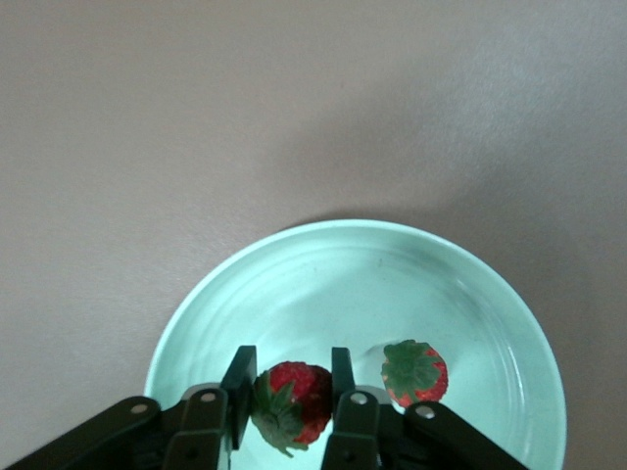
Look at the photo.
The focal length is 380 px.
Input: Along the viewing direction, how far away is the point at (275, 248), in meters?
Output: It's 0.180 m away.
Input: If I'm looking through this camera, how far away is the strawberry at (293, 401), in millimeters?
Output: The camera is 133 mm from the strawberry at (293, 401).
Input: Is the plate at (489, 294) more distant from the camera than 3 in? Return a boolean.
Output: True
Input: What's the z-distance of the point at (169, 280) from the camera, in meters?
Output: Around 0.203 m.
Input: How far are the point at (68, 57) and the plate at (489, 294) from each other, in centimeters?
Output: About 24.4 cm, straight-line.
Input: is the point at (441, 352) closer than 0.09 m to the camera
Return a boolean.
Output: False
